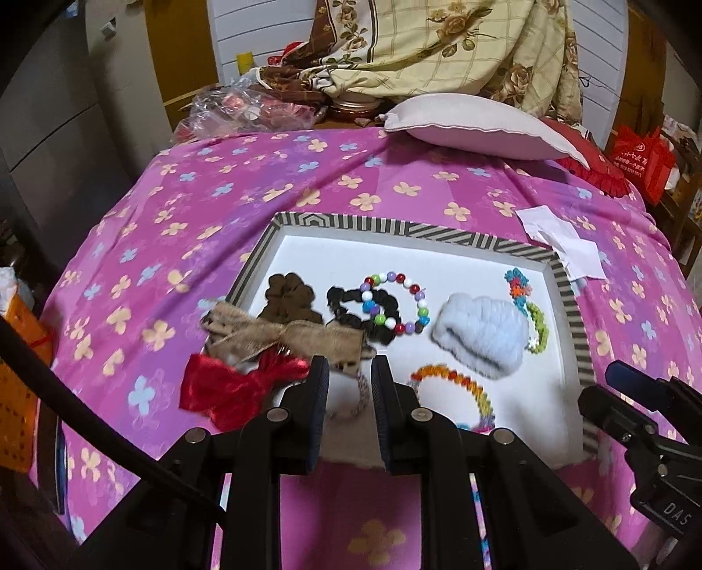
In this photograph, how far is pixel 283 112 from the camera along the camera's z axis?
0.616m

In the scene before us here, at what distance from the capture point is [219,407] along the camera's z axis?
0.157m

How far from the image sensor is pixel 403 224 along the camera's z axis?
270mm

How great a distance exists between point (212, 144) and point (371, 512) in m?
0.772

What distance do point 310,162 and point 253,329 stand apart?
0.370 meters

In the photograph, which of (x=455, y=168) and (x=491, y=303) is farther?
(x=455, y=168)

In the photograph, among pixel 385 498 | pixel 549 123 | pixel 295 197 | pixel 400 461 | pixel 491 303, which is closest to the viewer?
pixel 400 461

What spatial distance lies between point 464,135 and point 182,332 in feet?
1.603

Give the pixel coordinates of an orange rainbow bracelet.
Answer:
[461, 390]

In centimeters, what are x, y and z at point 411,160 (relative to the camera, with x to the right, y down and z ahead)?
(10.6, -23.8, 42.9)

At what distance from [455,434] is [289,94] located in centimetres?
83.2

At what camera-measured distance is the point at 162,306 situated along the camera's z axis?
0.247 meters

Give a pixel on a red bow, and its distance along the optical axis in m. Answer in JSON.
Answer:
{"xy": [233, 388], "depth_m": 0.169}

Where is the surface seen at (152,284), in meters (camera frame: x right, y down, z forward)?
(-0.242, -0.012, 0.264)

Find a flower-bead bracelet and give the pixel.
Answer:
(529, 311)

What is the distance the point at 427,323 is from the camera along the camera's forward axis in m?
0.232

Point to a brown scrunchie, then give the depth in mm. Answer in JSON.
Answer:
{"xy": [290, 298], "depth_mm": 232}

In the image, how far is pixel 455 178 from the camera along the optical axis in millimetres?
399

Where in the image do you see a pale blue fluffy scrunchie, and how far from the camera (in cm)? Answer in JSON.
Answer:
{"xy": [481, 333], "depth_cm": 18.8}

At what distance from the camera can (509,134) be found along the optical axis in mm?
340

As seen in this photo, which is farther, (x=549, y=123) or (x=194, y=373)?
(x=549, y=123)

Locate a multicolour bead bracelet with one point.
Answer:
[395, 303]

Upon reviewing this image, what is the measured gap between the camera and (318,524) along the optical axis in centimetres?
14.1
